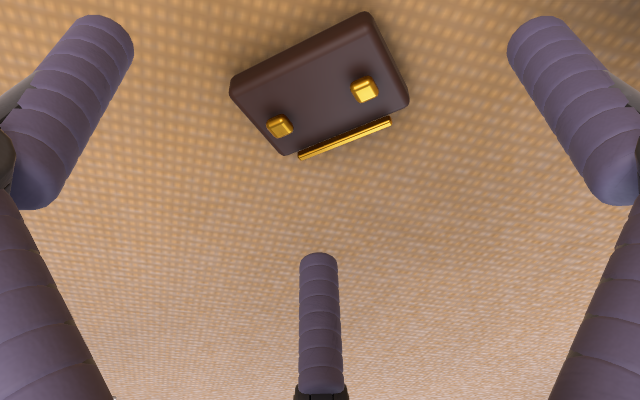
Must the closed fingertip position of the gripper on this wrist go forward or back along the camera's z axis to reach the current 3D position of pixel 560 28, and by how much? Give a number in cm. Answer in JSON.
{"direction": "back", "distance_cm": 3.1}

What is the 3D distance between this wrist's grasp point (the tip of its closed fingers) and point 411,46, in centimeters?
5.0

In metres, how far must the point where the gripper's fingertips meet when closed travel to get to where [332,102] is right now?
0.031

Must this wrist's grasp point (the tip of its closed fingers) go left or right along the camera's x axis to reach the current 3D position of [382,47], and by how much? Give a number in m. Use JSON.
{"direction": "right", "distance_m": 0.019}

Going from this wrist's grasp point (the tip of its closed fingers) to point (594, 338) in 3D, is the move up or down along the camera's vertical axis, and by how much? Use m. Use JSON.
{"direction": "down", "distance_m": 0.035}

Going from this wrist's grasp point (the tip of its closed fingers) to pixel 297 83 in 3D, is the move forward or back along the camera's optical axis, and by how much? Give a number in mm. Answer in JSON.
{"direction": "forward", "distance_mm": 20}

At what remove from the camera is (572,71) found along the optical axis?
88 millimetres

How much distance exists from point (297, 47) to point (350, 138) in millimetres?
36

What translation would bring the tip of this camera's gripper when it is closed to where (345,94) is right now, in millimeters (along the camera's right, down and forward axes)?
(8, -17, 24)

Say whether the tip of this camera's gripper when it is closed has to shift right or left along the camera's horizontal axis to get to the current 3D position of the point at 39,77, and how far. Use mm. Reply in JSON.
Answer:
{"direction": "left", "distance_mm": 50}

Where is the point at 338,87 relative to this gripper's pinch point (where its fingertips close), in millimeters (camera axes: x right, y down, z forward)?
(6, -19, 22)

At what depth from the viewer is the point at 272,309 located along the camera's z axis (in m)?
0.302

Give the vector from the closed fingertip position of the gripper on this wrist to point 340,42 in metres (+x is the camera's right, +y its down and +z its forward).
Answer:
(0.006, -0.030, 0.009)

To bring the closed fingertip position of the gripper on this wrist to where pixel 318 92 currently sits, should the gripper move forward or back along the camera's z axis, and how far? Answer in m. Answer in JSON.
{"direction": "forward", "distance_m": 0.023}

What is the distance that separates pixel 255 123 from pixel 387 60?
50 millimetres

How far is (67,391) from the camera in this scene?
5.4cm

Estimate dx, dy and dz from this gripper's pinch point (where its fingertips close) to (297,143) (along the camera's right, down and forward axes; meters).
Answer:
(-0.008, -0.003, 0.041)

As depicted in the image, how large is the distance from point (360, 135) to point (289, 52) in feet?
0.122

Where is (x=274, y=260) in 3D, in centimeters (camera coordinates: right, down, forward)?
(-2.5, 3.3, 25.5)

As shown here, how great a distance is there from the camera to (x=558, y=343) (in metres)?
0.356
